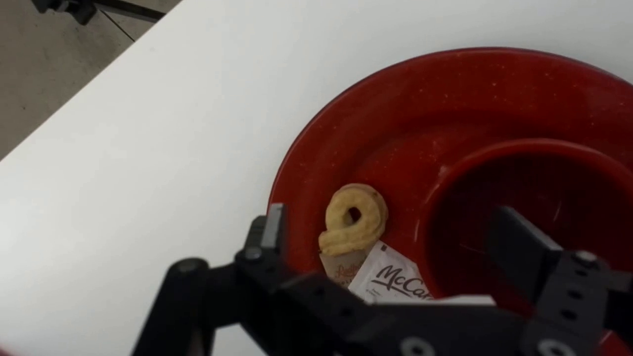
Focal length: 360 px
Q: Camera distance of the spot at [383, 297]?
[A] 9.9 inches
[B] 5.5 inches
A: A
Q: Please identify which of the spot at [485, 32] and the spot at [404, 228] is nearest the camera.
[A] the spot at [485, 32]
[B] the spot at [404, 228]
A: A
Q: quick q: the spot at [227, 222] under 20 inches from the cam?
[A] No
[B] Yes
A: B
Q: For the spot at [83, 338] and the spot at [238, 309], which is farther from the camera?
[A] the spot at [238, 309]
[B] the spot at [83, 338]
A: B
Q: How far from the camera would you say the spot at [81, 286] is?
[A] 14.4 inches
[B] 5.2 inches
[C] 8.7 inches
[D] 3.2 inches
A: A
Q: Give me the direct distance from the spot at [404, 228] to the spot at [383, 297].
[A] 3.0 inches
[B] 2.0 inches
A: B
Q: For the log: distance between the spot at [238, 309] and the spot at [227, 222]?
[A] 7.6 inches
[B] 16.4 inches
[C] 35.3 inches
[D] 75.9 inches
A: A
